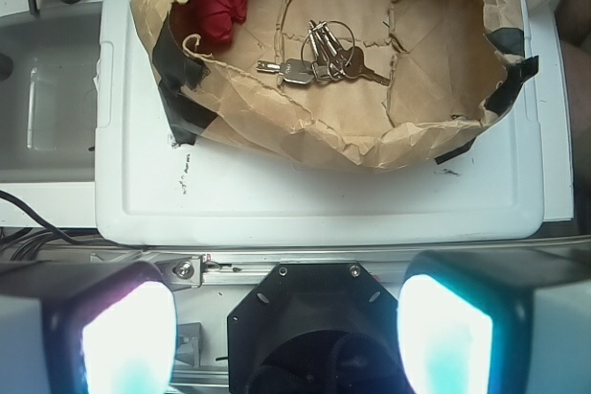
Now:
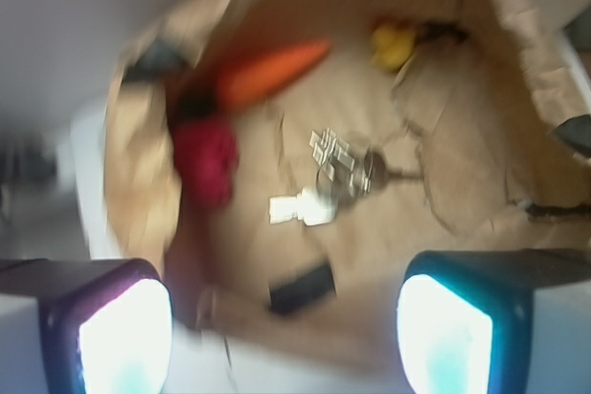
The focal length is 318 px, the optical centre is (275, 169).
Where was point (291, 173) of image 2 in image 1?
[284, 43]
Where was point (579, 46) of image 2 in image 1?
[561, 31]
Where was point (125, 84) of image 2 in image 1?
out of view
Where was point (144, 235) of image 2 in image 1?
[161, 1]
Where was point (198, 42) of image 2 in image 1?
out of view
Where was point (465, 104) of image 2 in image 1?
[443, 37]
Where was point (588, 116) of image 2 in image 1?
[520, 31]
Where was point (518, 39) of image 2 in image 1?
out of view
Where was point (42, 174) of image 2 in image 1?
out of view
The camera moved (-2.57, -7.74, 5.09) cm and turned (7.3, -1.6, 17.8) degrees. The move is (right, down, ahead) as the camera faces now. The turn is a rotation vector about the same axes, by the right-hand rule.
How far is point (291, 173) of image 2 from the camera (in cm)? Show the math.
In image 1: (284, 43)
Lens distortion: small
Without the rotation = (284, 43) rotated by (-7.3, 1.6, -17.8) degrees = (261, 89)
Parallax in y = 89 - 173 = -84 px
Pixels from centre = 89 - 169 = -80 px
Depth = (focal length × move down - pixels from centre × move ahead) / parallax = (318 × (-7.74) - (-80) × 5.09) / (-84) = (-2461.32 - (-407.2)) / (-84) = -2054.12 / (-84) = 24.5 cm
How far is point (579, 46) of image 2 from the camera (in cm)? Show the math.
In image 1: (561, 31)
Lens distortion: too large to triangulate
Depth ≈ 25.3 cm
